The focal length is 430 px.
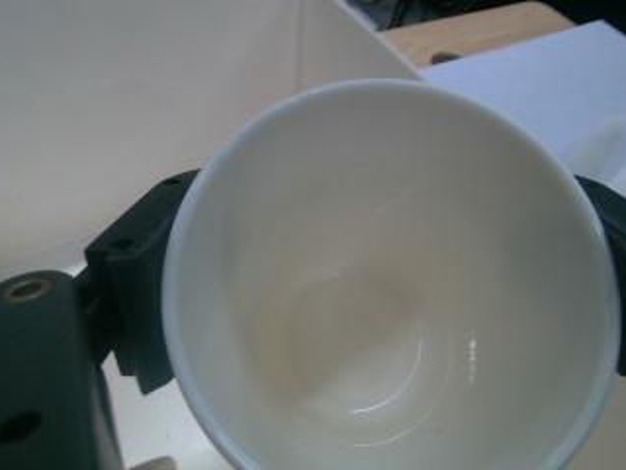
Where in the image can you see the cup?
[392, 196]

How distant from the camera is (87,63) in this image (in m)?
0.211

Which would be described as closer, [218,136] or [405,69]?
[405,69]

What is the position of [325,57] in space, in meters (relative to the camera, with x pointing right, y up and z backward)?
(0.007, 0.095, -0.227)

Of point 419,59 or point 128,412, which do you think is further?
point 419,59

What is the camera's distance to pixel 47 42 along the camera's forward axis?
7.80 inches

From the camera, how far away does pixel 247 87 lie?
256 mm

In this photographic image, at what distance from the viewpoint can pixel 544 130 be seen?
385 mm

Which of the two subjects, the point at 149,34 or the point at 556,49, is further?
the point at 556,49

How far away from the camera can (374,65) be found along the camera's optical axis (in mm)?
194

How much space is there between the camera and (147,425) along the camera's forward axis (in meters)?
0.215

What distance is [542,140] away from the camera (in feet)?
1.235

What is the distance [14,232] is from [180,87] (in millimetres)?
123

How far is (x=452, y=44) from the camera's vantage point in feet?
1.643

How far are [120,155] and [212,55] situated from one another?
0.252ft

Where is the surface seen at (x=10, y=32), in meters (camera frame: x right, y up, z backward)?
(-0.128, 0.086, -0.190)

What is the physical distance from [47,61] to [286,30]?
11.7cm

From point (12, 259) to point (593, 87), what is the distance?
543 mm
